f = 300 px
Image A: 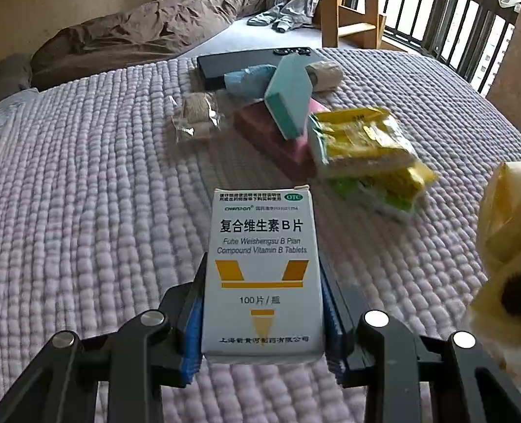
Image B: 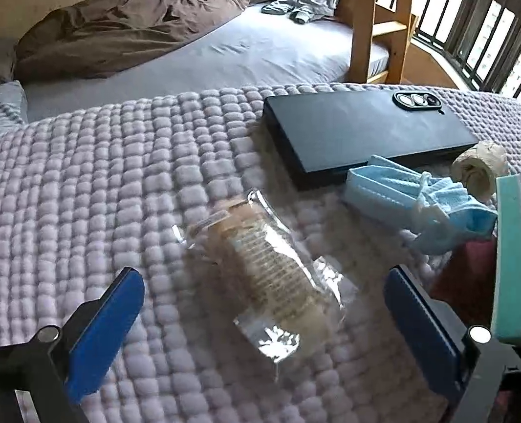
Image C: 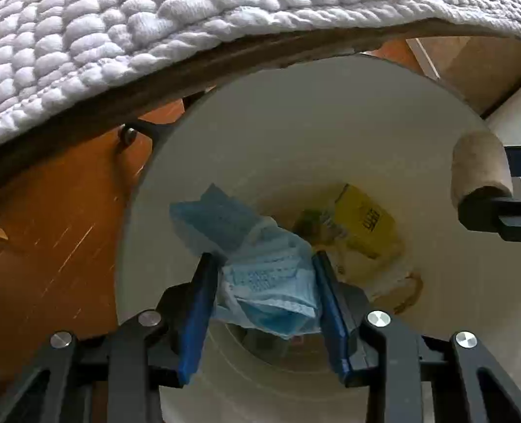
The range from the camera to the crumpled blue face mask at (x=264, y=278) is 9.7 cm.
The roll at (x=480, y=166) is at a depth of 10.7 cm.
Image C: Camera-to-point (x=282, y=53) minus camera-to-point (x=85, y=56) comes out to 2.1 cm.
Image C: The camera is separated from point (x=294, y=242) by 11.1 cm.
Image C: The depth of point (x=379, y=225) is 27.9 cm.
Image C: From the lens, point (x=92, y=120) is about 8.1 cm away.
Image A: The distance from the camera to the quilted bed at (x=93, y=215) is 20.4 cm.
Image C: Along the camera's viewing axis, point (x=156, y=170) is 13.5 cm out.
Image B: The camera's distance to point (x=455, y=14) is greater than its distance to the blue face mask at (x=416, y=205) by 117.3 cm.
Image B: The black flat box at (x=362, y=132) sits 17.3 cm from the camera.
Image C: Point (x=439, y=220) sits 24.1 cm from the camera.
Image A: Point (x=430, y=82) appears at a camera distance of 36.8 cm.
